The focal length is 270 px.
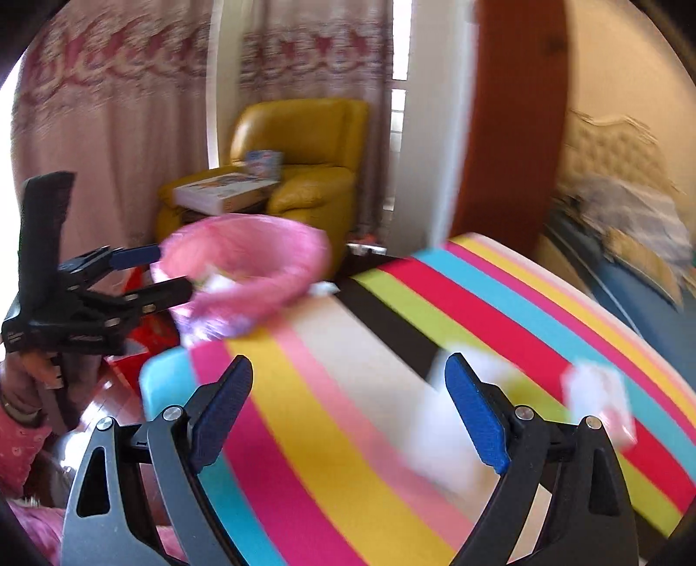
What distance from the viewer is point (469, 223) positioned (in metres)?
0.633

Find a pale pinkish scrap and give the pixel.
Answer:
(598,391)

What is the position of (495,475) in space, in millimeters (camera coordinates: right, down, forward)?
(118, 152, 153)

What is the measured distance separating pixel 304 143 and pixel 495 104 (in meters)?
1.098

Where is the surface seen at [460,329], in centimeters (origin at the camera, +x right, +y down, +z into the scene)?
(12.8, 4.9, 29.3)

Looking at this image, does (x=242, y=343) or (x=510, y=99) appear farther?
(x=510, y=99)

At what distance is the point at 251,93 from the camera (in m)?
1.407

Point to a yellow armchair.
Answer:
[305, 174]

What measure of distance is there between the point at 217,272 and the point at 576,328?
1.855ft

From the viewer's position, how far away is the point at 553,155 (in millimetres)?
461

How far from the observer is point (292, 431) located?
0.633 feet

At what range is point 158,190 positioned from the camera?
1089 mm

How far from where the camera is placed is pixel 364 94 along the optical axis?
4.355 feet

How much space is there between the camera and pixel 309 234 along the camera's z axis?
38.8cm

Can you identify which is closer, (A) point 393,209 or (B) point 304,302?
(B) point 304,302

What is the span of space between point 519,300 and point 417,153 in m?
1.223

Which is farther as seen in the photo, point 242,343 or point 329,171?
point 329,171

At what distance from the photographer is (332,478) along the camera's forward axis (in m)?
0.162

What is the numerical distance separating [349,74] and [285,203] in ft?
3.613
